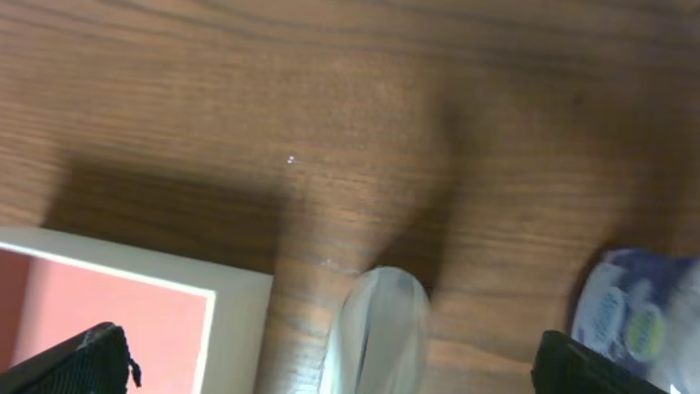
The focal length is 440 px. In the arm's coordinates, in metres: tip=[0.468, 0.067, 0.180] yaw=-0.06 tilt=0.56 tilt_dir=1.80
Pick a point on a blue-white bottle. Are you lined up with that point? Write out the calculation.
Blue-white bottle: at (669, 316)
Where the gripper would land: (378, 290)
Gap right in the picture: about 0.117 m
Gap up in the picture: about 0.000 m
Picture right, in the arm's axes = (cos(yaw), sin(yaw)) = (cos(-0.06), sin(-0.06)) = (0.998, -0.060)
Picture up, in the arm's axes = (-sin(yaw), cos(yaw)) = (0.060, 0.998)
Move = gap right * picture right + gap up * picture up = 0.117 * (0.998, -0.060) + 0.000 * (0.060, 0.998) = (0.117, -0.007) m
Goal = tip + move = (0.468, 0.067) + (0.117, -0.007) = (0.585, 0.060) m
Distance to move = sqrt(0.117^2 + (-0.007)^2) = 0.117 m
Lined up (within 0.02 m)? 0.117 >= 0.02, so no
